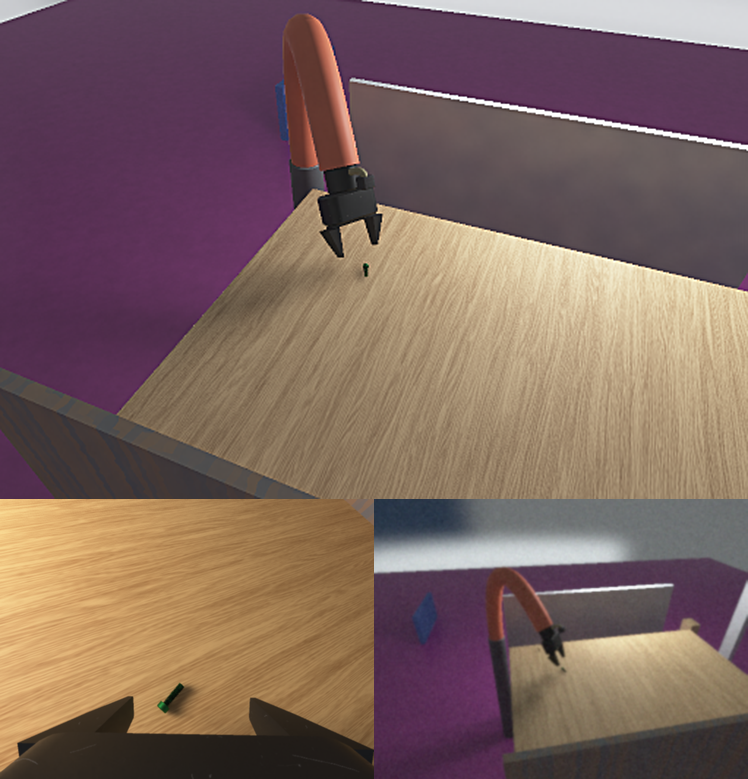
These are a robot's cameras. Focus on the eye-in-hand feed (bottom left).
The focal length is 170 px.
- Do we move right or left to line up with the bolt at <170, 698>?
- Left.
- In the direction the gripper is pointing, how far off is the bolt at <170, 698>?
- 0.046 m.
